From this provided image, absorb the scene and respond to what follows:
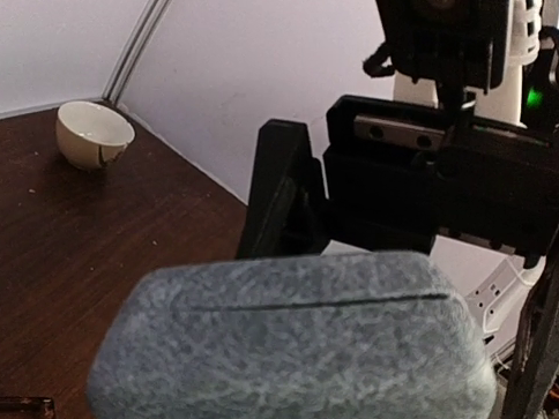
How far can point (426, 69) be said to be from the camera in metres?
0.105

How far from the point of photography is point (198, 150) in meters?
0.766

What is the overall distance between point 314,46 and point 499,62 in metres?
0.612

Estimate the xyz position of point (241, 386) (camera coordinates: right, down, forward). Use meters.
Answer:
(-0.005, 0.023, 0.048)

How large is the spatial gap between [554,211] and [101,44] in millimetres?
742

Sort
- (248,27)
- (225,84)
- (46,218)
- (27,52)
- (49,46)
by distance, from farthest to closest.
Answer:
(225,84) > (248,27) > (49,46) > (27,52) > (46,218)

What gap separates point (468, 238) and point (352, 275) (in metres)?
0.114

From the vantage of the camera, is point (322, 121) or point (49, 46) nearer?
point (49, 46)

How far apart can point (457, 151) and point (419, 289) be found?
0.081m

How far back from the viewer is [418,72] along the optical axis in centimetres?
10.8

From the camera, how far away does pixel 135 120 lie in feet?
2.528

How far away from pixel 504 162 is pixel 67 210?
45.7 cm

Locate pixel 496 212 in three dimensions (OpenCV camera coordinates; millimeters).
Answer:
(81, 0, 131)

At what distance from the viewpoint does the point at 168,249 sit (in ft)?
1.583

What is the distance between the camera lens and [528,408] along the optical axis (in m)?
0.082

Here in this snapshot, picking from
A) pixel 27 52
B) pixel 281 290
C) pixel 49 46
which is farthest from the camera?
pixel 49 46

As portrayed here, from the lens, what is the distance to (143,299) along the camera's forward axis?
0.211 feet

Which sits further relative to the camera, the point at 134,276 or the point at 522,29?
the point at 134,276

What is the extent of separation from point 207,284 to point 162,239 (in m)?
0.450

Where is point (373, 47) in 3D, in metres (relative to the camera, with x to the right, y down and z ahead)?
(0.159, -0.281, 0.621)

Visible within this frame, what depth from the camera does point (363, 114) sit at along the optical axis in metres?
0.155

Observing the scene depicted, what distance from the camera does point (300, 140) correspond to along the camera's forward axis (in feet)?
0.476

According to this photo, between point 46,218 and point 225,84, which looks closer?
point 46,218
